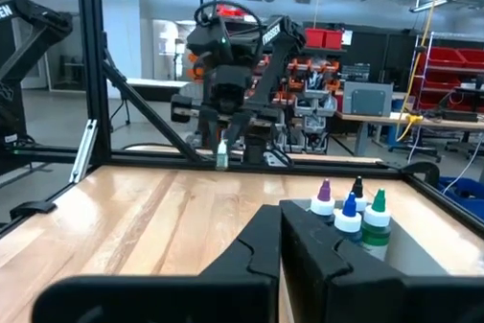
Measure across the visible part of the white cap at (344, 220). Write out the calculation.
Physical span ≈ 2.8 cm
Edge pixels: (334, 220), (361, 220)
Apparent span = 361 - 334 = 27 px
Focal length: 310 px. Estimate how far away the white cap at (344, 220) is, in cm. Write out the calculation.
Distance from the camera = focal length · physical span / apparent span = 310 · 2.8 / 27 = 32.1 cm
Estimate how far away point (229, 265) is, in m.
0.062
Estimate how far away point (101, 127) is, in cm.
69.2
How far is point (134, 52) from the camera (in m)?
4.659
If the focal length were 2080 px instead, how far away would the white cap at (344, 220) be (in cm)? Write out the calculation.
Distance from the camera = focal length · physical span / apparent span = 2080 · 2.8 / 27 = 215.7 cm
